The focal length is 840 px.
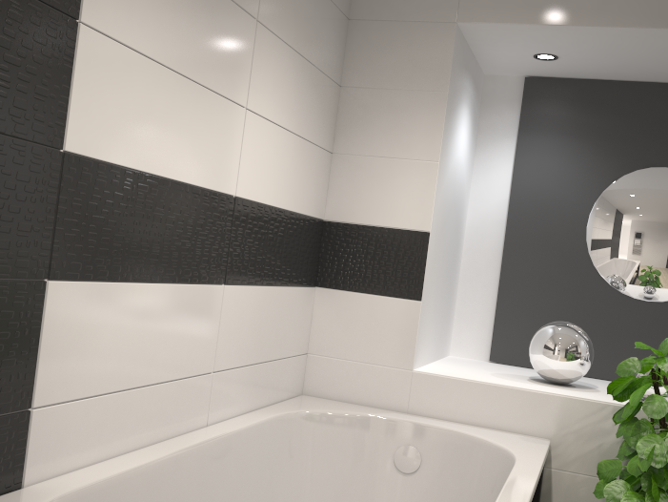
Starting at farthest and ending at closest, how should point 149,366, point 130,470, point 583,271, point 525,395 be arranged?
point 583,271, point 525,395, point 149,366, point 130,470

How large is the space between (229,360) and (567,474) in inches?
54.3

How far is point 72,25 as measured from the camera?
1.80 meters

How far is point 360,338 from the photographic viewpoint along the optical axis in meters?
3.45

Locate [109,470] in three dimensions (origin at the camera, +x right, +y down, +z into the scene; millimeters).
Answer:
(-542, 527, 2019)

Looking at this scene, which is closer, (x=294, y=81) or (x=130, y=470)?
(x=130, y=470)

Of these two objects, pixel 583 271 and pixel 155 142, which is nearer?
pixel 155 142

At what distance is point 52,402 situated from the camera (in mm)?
1877

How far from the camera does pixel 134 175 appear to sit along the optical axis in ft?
6.87

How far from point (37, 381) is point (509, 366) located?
104 inches

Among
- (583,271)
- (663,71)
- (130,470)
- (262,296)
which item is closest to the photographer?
(130,470)

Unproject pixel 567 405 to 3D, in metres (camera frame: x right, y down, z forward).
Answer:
(0.88, 0.58, 3.19)

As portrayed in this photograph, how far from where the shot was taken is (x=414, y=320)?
338 centimetres

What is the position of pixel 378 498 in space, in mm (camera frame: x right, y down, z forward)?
(170, 940, 3196)

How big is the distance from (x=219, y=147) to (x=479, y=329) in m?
2.06

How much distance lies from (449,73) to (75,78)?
74.7 inches

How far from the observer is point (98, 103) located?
1917 millimetres

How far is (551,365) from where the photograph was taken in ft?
11.3

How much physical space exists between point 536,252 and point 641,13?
126 centimetres

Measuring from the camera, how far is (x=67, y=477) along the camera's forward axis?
1.91 meters

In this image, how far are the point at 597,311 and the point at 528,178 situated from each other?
2.31ft

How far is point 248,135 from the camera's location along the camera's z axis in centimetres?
271

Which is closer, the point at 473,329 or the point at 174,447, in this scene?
the point at 174,447
